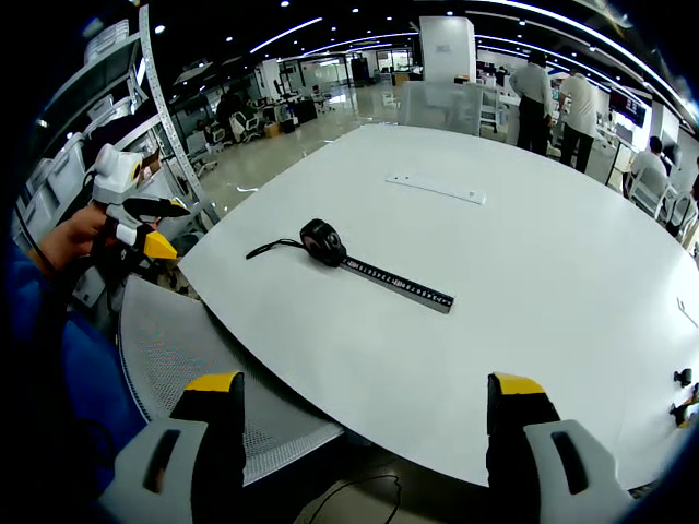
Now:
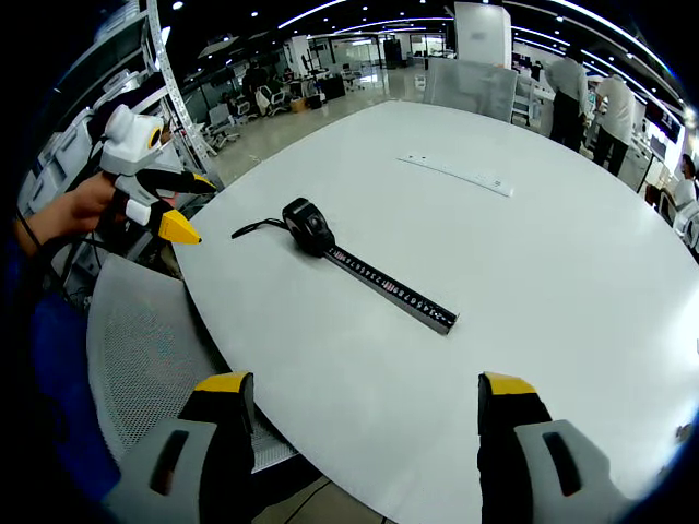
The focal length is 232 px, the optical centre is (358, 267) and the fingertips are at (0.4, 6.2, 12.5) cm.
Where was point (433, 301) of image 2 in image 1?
[434, 290]
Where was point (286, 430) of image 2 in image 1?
[326, 410]
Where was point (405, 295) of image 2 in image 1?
[412, 288]
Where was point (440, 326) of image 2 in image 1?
[442, 307]
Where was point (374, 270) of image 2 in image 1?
[384, 272]
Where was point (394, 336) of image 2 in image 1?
[407, 320]
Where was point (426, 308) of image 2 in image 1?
[429, 295]
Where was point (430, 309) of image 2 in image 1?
[433, 295]
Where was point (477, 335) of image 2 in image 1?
[471, 311]
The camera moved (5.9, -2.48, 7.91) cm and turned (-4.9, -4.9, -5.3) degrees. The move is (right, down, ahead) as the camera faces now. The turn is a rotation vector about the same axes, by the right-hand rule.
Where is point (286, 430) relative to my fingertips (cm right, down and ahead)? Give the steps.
In image 1: (326, 410)
Lens distortion: too large to triangulate
Depth ≈ 22.4 cm
Right of the camera ≈ -8.9 cm
Down from the camera ≈ 20.1 cm
Offset = (right, down, depth) - fingertips = (-8.9, 20.1, 22.4) - (0.4, 6.2, 12.5) = (-9.3, 13.9, 9.9) cm
If I closed now, would that point be between the fingertips? no
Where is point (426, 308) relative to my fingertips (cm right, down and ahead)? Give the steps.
In image 1: (429, 295)
Lens distortion: small
Corrected for the turn = (429, 295) rotated by (4.9, 4.9, 5.3) degrees = (449, 283)
Shift in y = 283 - 308 = -25 px
Pixels from centre = 283 - 267 = 16 px
Depth = (focal length * move down - pixels from centre * move ahead) / shift = (232 * (-2.48) - 16 * 7.91) / (-25) = (-575.36 - 126.56) / (-25) = -701.92 / (-25) = 28.1 cm
Right of the camera ≈ 8.5 cm
Down from the camera ≈ 5.1 cm
Offset = (right, down, depth) - fingertips = (8.5, 5.1, 28.1) - (0.4, 6.2, 12.5) = (8.1, -1.1, 15.6) cm
If I closed now, would that point be between the fingertips? no
